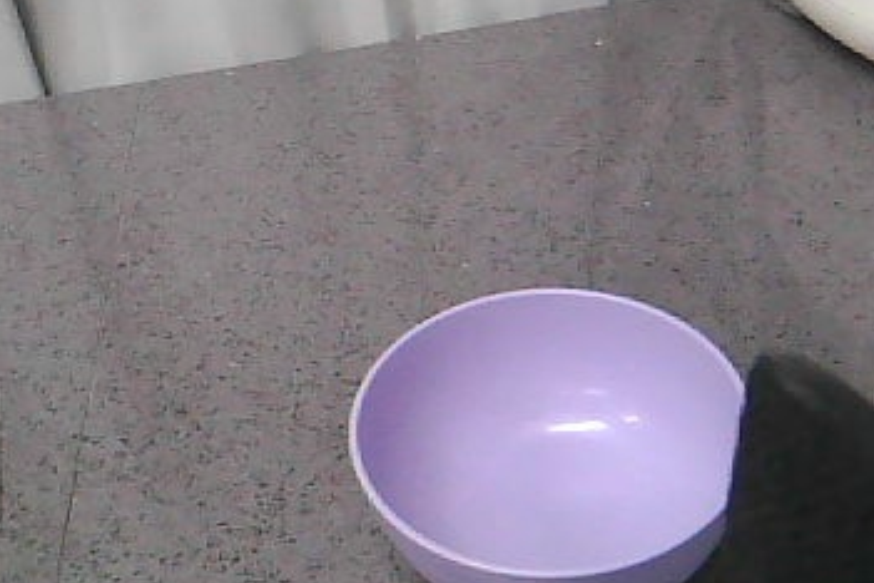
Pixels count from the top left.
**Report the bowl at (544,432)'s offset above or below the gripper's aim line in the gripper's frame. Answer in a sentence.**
The up/down move of the end effector in its own frame that lines it up with the bowl at (544,432) is 200 mm down.

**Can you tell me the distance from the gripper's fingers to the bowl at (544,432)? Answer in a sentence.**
The bowl at (544,432) lies roughly 358 mm from the fingertips.

